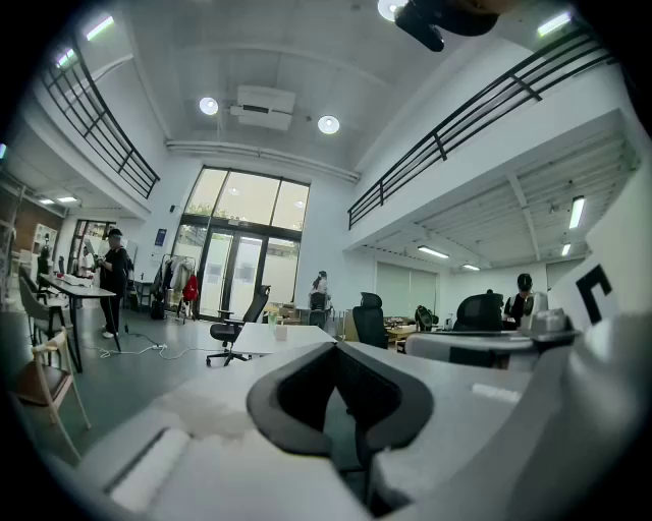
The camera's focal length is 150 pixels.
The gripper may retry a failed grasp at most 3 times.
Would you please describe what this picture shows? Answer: A wide fisheye view of a bright, high-ceilinged office with desks, chairs, tall windows, railed upper levels and a few people in the background.
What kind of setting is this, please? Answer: An indoor office or workspace
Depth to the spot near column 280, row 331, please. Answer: That's 1.05 metres.
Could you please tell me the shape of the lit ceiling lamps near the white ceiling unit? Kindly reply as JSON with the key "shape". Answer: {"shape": "round"}
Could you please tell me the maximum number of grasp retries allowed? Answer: 3 times
